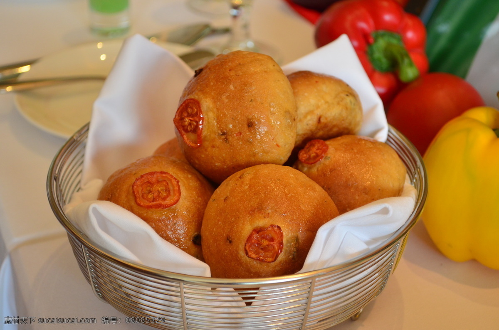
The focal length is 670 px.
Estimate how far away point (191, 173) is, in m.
0.374
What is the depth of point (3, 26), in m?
0.666
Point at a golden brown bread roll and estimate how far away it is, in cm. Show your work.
Position in the image: (263, 222)
Edge pixels: (205, 257), (321, 188)
Size in pixels = sqrt((321 - 205)**2 + (257 - 188)**2) = 135 px
Real size ~ 6.9 cm
Depth = focal length * real size / size in pixels = 670 * 6.9 / 135 = 34.2 cm
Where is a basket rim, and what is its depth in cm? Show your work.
Position in the image: (232, 281)
Edge pixels: (61, 224), (408, 230)
Size in pixels = sqrt((408 - 61)**2 + (230 - 224)**2) = 347 px
Real size ~ 17.1 cm
Depth = focal length * real size / size in pixels = 670 * 17.1 / 347 = 33.0 cm
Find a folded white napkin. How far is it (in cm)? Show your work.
Position in the image: (150, 124)
Edge pixels: (85, 147), (412, 187)
Size in pixels = sqrt((412 - 85)**2 + (187 - 147)**2) = 329 px
Real size ~ 20.7 cm
Depth = focal length * real size / size in pixels = 670 * 20.7 / 329 = 42.2 cm
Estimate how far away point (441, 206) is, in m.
0.419
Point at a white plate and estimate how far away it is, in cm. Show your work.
Position in the image: (74, 94)
Edge pixels: (25, 117), (177, 44)
Size in pixels = sqrt((177 - 25)**2 + (117 - 44)**2) = 169 px
Real size ~ 13.8 cm
Depth = focal length * real size / size in pixels = 670 * 13.8 / 169 = 54.7 cm
